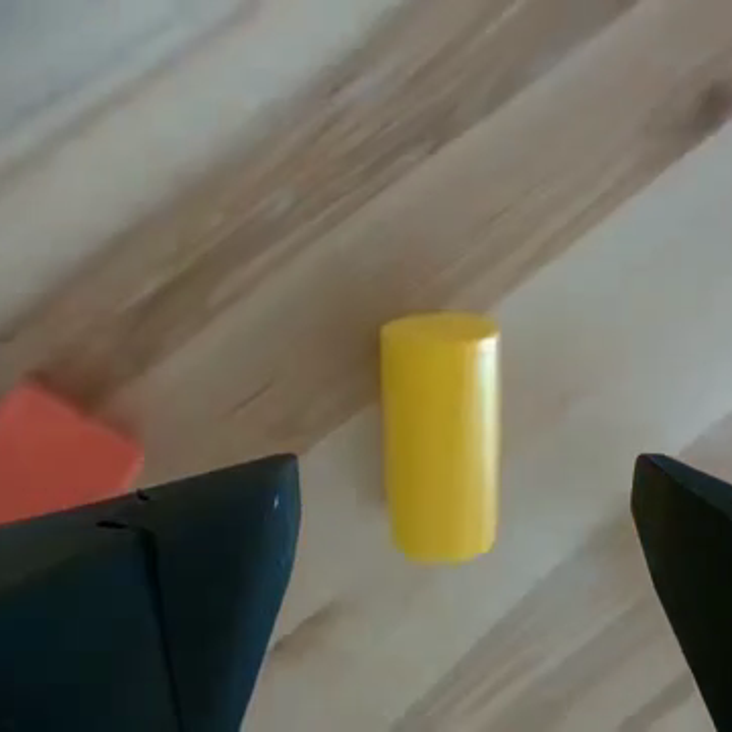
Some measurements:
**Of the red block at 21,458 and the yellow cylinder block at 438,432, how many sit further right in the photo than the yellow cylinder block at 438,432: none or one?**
none

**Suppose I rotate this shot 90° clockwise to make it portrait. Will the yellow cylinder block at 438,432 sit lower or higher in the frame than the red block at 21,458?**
lower

